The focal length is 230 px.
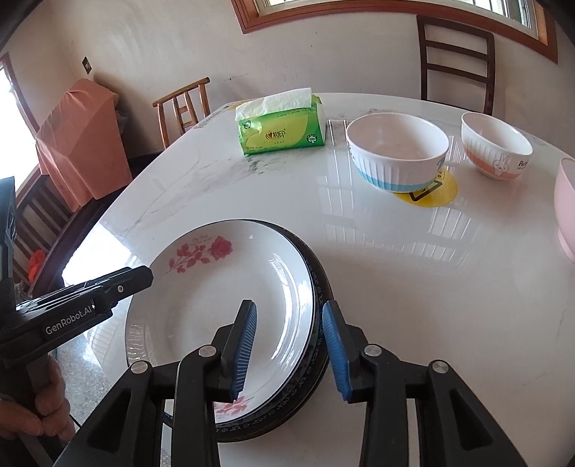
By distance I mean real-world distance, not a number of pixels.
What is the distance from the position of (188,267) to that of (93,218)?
205.3 centimetres

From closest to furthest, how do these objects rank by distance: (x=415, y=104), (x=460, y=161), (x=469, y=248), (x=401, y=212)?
(x=469, y=248) → (x=401, y=212) → (x=460, y=161) → (x=415, y=104)

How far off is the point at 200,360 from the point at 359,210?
0.213m

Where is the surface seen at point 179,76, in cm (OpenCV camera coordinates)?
(-72.7, -108.0, 119.2)

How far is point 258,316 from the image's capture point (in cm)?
17.8

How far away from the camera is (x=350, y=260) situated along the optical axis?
0.203m

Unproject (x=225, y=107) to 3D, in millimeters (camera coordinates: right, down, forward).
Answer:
(-199, -412, 656)

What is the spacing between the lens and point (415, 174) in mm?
191

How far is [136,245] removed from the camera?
1.010 ft

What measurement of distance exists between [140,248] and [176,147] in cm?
34.7

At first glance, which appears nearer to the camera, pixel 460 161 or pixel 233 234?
pixel 233 234

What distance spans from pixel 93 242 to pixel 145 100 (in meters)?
1.749

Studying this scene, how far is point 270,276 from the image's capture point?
188 mm

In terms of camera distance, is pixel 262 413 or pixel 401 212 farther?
pixel 401 212

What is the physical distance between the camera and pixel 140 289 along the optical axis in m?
0.154

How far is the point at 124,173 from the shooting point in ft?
5.544

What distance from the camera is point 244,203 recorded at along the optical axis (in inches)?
11.58

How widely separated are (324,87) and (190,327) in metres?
1.163

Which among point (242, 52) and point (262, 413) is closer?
point (262, 413)

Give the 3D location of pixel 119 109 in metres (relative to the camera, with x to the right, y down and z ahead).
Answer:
(-1.649, -1.266, 1.612)

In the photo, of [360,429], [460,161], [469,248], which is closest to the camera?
[360,429]

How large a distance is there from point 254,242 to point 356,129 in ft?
0.579

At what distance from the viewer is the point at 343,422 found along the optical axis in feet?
0.390
